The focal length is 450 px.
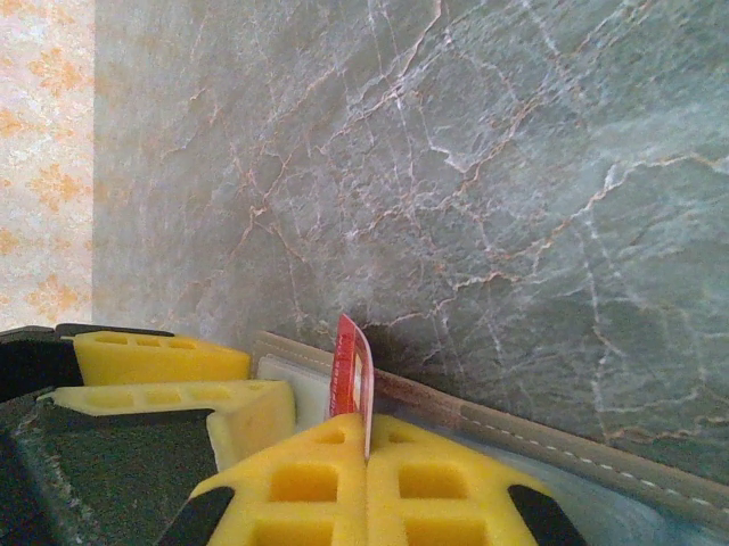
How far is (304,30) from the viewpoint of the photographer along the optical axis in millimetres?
146

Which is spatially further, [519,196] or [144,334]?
[144,334]

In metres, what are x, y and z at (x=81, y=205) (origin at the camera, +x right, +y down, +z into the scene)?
(-0.379, -0.084, 0.581)

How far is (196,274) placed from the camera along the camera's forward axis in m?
0.23

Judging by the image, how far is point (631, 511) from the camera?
6.9cm

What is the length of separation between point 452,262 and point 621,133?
4.0 cm

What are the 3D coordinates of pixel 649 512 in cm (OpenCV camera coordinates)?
(4.3, 3.7, 6.7)

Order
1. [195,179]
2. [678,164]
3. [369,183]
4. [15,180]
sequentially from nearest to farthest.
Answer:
[678,164] → [369,183] → [195,179] → [15,180]

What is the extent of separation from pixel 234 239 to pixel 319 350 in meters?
0.08

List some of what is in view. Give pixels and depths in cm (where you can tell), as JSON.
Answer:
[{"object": "grey pocket", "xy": [279, 373]}, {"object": "red credit card", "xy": [351, 370], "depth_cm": 10.7}]

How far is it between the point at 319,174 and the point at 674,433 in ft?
0.36

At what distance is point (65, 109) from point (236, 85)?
1.692ft

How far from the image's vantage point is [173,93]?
0.26 meters

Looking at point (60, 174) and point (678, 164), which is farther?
point (60, 174)

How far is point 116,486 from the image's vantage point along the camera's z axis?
0.09m

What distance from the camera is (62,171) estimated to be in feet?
1.86

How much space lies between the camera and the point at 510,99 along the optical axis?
0.281 ft

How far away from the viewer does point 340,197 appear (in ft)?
0.43
